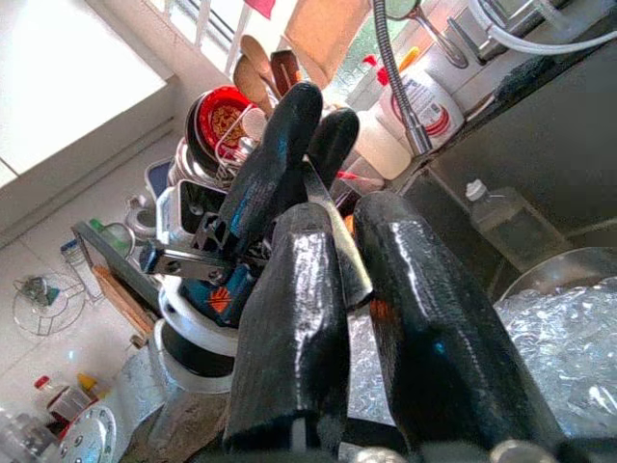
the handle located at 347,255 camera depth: 8.3 cm
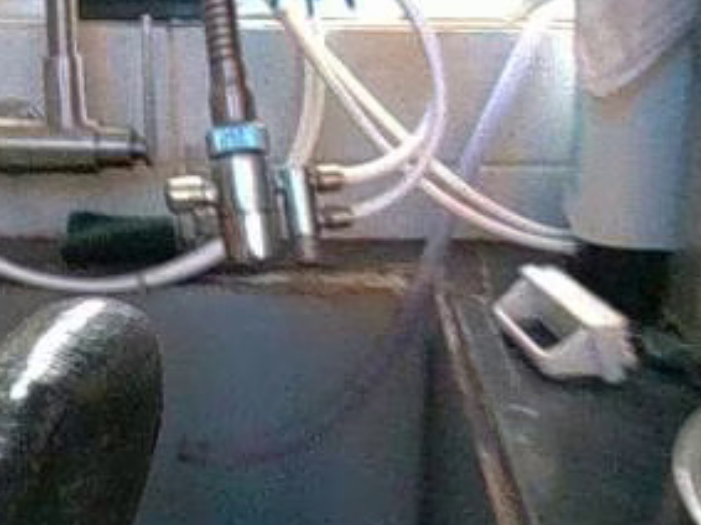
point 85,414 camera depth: 7.7 cm
